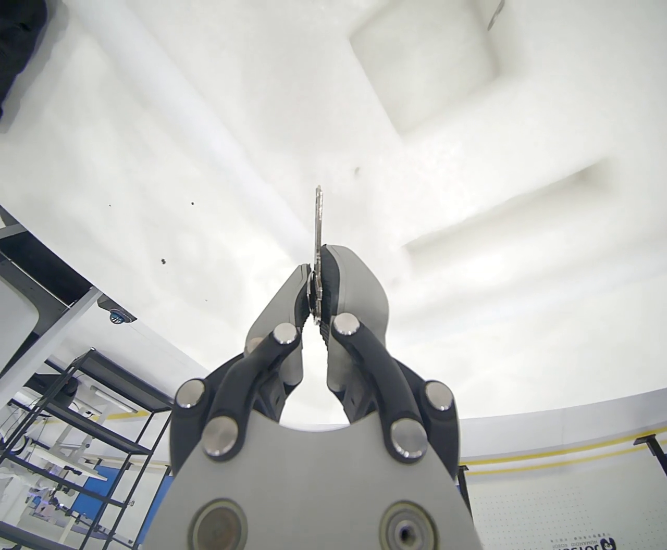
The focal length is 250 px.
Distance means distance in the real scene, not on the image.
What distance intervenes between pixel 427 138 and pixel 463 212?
4.0 cm

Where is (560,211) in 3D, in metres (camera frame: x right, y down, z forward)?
(0.111, -0.025, 0.109)

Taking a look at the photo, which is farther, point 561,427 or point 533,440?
point 533,440

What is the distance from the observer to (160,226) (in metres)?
0.203

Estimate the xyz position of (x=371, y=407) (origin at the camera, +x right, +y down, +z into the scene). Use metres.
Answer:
(0.013, 0.038, 0.066)

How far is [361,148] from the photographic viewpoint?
10.8 centimetres

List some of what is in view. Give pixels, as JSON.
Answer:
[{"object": "thin flat metal key", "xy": [318, 224]}]

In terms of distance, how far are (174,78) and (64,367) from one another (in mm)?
2794

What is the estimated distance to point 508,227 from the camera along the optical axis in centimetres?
11.9

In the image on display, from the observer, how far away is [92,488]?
249.3cm

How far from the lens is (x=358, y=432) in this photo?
6.0 centimetres

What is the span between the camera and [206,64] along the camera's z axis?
96 millimetres

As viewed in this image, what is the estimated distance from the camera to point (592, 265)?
0.118 meters

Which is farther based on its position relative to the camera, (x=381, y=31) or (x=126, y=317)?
(x=126, y=317)

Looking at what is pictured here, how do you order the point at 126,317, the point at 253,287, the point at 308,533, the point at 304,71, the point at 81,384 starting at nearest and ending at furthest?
the point at 308,533, the point at 304,71, the point at 253,287, the point at 126,317, the point at 81,384

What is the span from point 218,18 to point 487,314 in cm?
19.6

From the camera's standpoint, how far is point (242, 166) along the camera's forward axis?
0.158 m

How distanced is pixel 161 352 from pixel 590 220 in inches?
72.08
